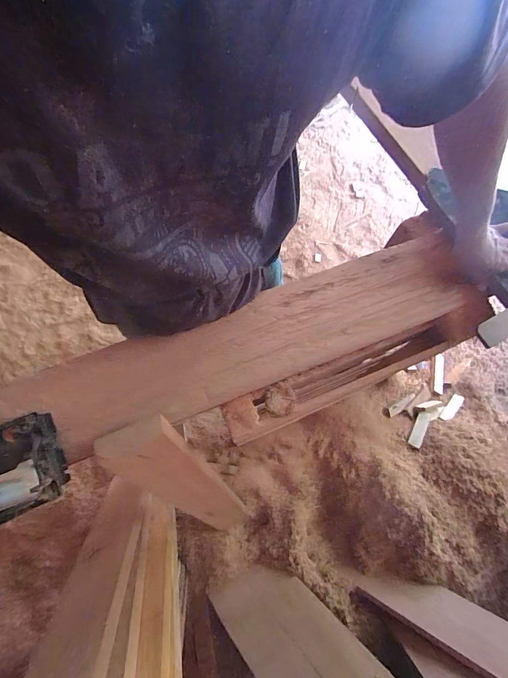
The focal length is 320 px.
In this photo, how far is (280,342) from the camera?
0.534 m

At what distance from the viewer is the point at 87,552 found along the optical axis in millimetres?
706

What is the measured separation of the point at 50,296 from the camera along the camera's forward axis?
1.304 m

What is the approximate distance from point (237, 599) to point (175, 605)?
0.240 meters

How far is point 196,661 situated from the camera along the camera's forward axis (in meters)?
0.820

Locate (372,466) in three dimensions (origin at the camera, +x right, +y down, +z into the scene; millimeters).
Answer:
(345, 369, 930)

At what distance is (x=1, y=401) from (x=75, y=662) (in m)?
0.422

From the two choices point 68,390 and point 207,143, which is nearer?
point 207,143

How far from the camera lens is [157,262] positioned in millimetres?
282

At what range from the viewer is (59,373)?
19.92 inches

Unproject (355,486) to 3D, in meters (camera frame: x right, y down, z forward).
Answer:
(0.294, 0.430, 0.931)

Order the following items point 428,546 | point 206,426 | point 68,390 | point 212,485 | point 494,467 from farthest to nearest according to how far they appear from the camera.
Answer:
point 206,426, point 494,467, point 428,546, point 212,485, point 68,390

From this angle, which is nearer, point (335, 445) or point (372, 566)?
point (372, 566)

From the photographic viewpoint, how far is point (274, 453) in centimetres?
104.4

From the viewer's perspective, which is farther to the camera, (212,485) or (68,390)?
(212,485)

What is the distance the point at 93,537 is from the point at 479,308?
3.138ft

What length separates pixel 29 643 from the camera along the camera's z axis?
0.857 m

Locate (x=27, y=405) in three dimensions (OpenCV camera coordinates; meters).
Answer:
(-0.345, 0.100, 0.486)

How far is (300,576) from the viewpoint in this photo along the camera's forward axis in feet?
2.748

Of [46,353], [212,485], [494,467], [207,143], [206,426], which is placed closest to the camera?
[207,143]

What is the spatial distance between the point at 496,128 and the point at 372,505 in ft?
2.864

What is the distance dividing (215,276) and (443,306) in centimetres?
44.9

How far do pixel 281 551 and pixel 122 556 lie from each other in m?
0.429
